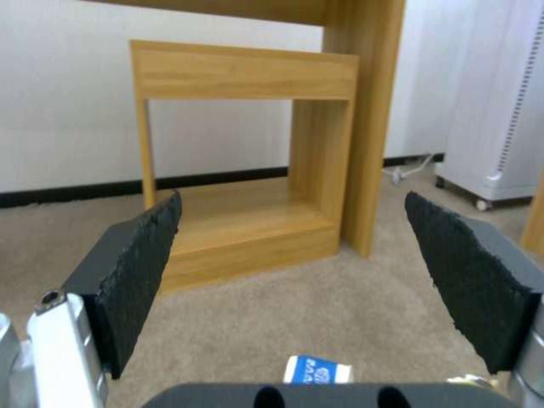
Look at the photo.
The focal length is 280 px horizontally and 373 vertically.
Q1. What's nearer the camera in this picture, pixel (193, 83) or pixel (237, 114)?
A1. Pixel (193, 83)

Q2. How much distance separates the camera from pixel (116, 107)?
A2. 1.20m

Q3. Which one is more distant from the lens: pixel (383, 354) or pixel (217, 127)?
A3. Pixel (217, 127)

